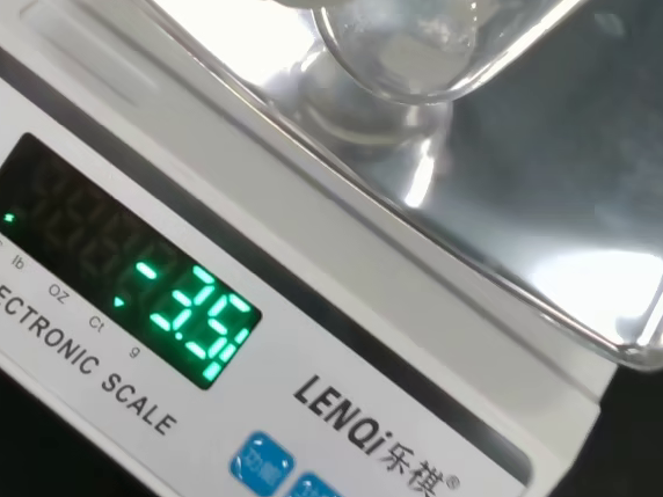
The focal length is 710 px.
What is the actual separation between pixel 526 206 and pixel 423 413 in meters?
0.06

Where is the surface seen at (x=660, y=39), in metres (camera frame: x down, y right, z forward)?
(-0.062, 0.097, 0.210)

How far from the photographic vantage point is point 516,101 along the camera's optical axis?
196 mm

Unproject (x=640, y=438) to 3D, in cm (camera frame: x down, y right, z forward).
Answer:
(6.5, 10.5, 24.2)

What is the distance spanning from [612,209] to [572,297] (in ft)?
0.10

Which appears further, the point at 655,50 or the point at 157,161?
the point at 655,50

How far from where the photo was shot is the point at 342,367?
0.597ft

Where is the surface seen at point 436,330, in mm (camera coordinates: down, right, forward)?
(21, 27, 183)

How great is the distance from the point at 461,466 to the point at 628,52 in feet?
0.42

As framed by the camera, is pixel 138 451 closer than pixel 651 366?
No

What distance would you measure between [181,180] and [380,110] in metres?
0.06

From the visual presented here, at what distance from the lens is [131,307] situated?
188 millimetres

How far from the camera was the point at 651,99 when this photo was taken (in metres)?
0.20

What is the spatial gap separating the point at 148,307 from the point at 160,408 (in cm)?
2.7

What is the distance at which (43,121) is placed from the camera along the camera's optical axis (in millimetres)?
190

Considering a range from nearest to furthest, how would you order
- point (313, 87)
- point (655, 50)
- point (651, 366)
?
point (651, 366), point (313, 87), point (655, 50)

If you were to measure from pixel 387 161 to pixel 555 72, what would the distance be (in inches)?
2.34

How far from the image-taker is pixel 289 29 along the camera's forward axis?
0.618ft

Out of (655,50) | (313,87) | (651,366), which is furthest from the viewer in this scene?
(655,50)

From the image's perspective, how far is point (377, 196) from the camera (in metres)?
0.17

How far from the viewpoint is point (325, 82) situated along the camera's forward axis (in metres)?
0.19

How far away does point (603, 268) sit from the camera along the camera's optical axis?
0.18 meters

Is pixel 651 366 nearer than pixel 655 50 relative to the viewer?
Yes
